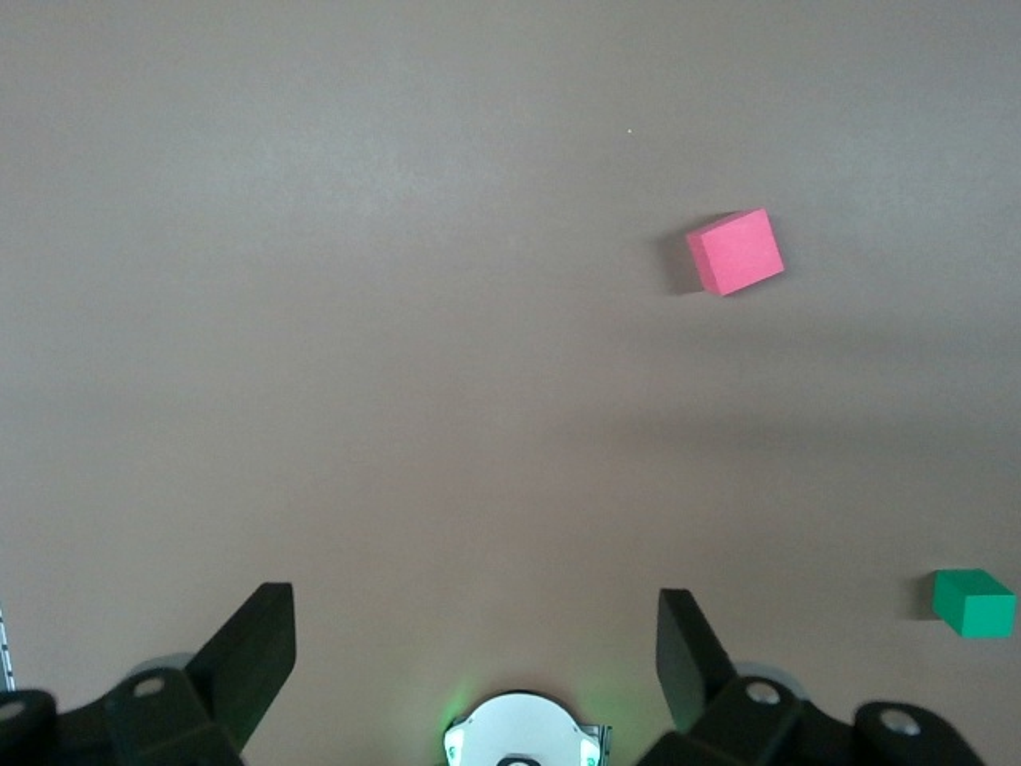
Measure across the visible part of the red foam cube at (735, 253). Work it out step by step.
Actual size: about 6.6 cm
Edge pixels: (723, 217), (747, 286)
Apparent size = sqrt((747 - 723)^2 + (286 - 217)^2) = 73 px
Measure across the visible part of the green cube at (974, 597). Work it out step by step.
Actual size: about 7.0 cm
Edge pixels: (974, 570), (974, 637)
Apparent size = 637 - 570 = 67 px
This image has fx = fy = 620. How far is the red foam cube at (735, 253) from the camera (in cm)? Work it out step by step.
Depth = focal length * actual size / apparent size = 620 * 6.6 / 73 = 56.1 cm
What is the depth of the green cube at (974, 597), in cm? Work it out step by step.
Depth = focal length * actual size / apparent size = 620 * 7.0 / 67 = 64.8 cm
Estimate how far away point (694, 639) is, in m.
0.124
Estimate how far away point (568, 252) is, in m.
0.614
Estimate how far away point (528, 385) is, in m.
0.649
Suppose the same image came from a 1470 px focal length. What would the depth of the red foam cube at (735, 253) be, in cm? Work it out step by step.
Depth = focal length * actual size / apparent size = 1470 * 6.6 / 73 = 132.9 cm
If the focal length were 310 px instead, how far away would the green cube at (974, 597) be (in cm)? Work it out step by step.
Depth = focal length * actual size / apparent size = 310 * 7.0 / 67 = 32.4 cm
